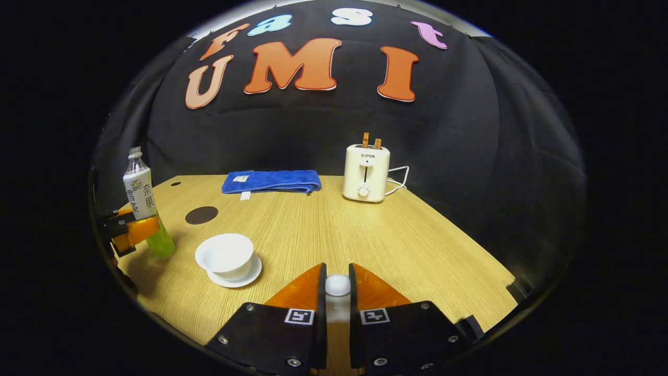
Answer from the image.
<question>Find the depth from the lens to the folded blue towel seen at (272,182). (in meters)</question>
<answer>0.506 meters</answer>
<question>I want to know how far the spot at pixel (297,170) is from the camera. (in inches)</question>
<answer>23.4 inches</answer>
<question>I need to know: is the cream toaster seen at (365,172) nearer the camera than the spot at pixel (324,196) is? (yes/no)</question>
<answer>Yes</answer>
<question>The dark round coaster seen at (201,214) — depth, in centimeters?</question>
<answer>32.4 centimeters</answer>
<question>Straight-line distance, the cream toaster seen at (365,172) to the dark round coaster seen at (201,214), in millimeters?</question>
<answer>428 millimeters</answer>
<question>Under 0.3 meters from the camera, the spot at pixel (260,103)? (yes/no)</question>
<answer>No</answer>
